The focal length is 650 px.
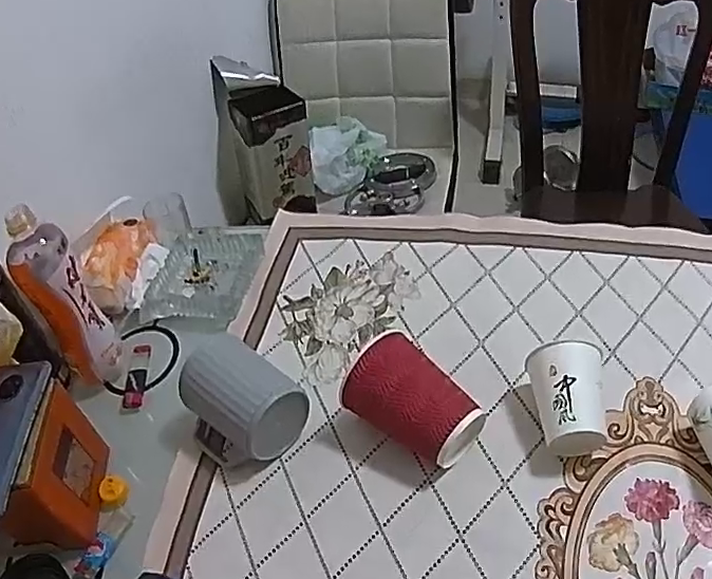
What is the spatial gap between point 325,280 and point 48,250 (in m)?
0.320

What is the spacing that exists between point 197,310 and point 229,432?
0.732 ft

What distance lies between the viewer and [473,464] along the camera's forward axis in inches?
21.88

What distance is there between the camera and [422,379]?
54.3 cm

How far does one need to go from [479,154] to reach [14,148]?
1.744 meters

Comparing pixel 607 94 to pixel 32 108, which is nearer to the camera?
pixel 32 108

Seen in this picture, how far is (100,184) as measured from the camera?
880mm

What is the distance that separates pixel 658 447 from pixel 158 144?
87.1 cm

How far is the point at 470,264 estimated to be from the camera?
2.439 ft

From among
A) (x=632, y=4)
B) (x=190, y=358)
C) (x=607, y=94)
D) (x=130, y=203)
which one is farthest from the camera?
(x=607, y=94)

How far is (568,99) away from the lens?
2252 millimetres

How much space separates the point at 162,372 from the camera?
2.284 feet

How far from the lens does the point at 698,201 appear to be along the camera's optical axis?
1.574m

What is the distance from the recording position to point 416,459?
56.9 centimetres

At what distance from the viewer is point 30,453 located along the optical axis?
19.17 inches

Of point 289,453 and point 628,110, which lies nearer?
point 289,453

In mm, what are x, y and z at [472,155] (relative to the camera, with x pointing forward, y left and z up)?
(2203, -393, 470)

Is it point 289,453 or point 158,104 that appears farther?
point 158,104

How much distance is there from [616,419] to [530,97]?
876mm

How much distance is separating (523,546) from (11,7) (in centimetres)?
79.7

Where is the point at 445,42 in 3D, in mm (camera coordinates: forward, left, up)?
(1360, -181, 552)

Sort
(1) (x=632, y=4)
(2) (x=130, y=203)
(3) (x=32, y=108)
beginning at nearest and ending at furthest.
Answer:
(3) (x=32, y=108)
(2) (x=130, y=203)
(1) (x=632, y=4)

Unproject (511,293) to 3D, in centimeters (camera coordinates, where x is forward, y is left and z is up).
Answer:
(70.3, -17.1, -0.3)
